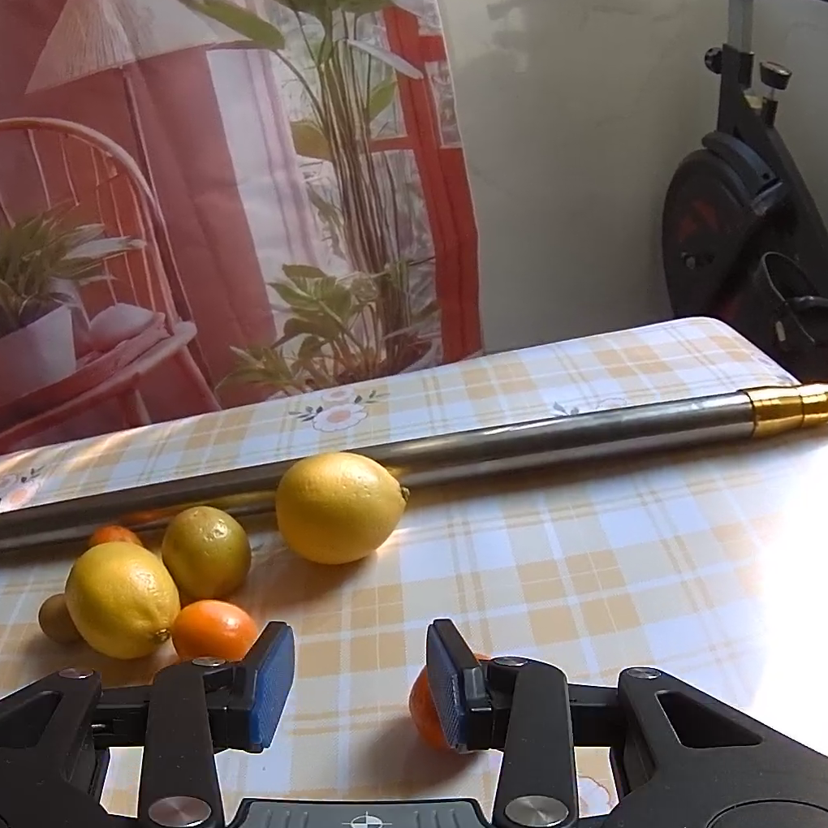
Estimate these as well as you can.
1. Is the gripper opening of 7.7 centimeters too narrow to fit around the big lemon at [339, 505]? Answer yes or no.
No.
2. quick one: does the orange at [209, 626] move right or left to get to the big lemon at [339, 505]?
right
